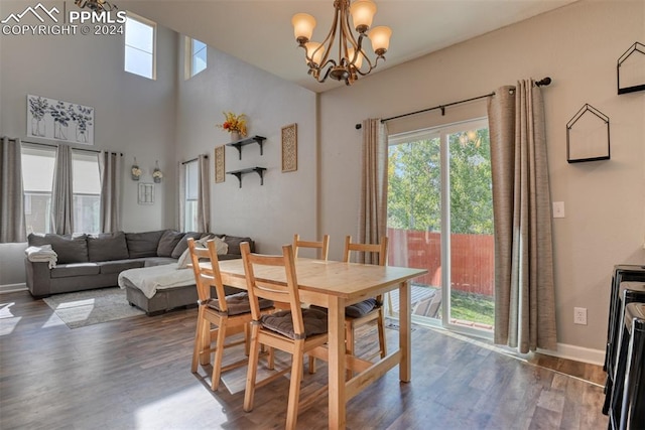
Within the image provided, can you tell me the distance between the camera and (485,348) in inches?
104

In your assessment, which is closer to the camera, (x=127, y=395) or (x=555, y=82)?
(x=127, y=395)

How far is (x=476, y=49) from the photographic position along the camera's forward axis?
2900 millimetres

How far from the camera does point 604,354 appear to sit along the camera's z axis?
232 centimetres

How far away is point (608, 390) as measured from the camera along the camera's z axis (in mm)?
1771

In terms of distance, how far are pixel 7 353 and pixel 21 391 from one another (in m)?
0.82

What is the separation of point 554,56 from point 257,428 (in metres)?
3.32

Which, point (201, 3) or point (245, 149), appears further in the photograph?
point (245, 149)

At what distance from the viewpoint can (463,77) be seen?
9.77 feet

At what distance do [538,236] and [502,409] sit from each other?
4.37ft

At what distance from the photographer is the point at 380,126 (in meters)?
3.47

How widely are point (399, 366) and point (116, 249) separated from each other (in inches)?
208

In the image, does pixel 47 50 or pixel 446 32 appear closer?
pixel 446 32

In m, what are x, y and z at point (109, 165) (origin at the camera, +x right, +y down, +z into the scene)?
(-3.91, -0.91, 5.86)

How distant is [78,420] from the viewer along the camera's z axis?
5.68ft

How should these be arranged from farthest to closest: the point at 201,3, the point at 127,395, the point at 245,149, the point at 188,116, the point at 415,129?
the point at 188,116 > the point at 245,149 > the point at 415,129 > the point at 201,3 > the point at 127,395

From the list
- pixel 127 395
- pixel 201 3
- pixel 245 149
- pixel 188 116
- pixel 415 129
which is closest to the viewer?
pixel 127 395

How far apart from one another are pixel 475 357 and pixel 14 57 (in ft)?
24.5

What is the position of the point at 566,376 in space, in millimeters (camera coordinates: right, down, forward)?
(1673, 1104, 2186)

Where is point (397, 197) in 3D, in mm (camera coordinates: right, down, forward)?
(829, -189, 3527)

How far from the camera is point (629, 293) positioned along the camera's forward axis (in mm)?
1380

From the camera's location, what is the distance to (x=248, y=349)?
259 centimetres

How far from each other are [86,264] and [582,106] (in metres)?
6.25
